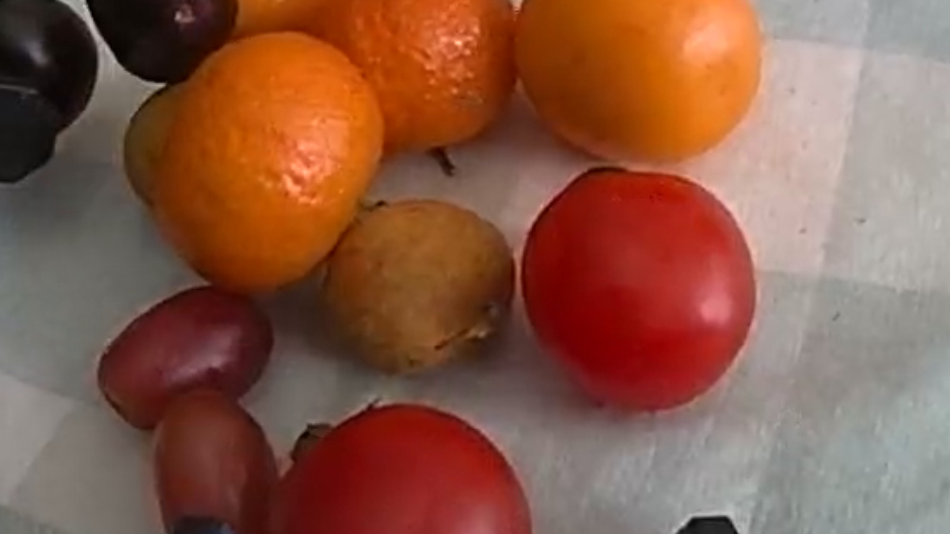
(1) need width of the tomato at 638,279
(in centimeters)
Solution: approx. 3.1 cm
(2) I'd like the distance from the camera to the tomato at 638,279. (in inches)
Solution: approx. 5.2 in
